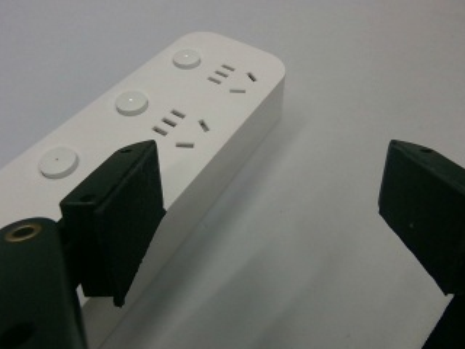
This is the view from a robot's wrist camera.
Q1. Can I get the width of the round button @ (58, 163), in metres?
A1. 0.015 metres

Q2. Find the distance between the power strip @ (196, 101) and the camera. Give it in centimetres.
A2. 15.0 centimetres

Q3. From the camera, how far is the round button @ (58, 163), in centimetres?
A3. 12.2 centimetres

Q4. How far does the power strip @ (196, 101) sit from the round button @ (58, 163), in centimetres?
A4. 6.4 centimetres

